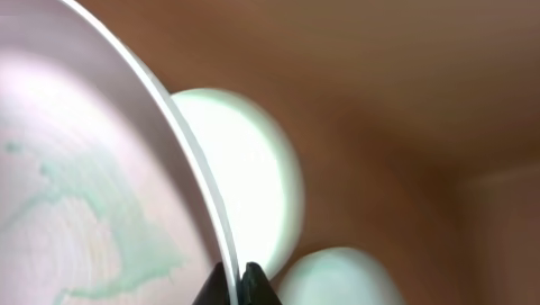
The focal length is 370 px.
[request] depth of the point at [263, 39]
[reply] 51.4 centimeters.
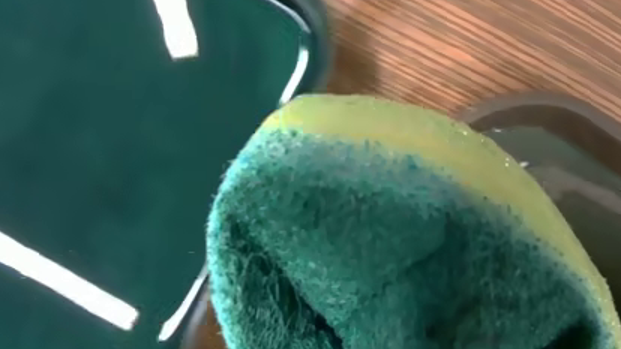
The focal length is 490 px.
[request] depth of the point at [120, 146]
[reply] 19.9 centimeters.
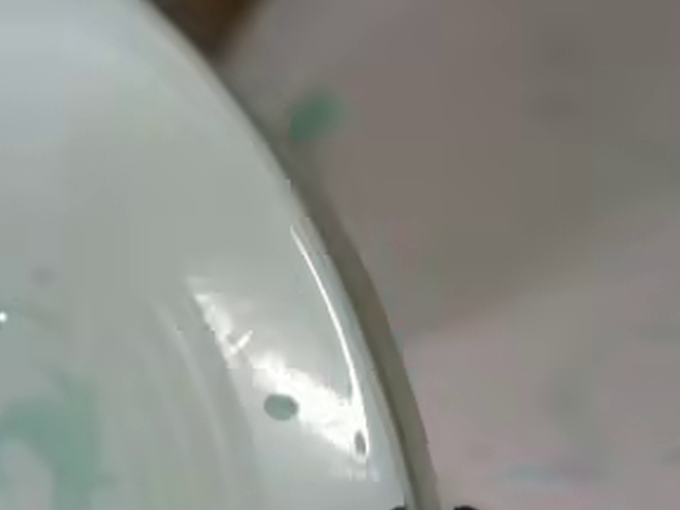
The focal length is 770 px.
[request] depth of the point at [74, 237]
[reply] 12.3 centimeters.
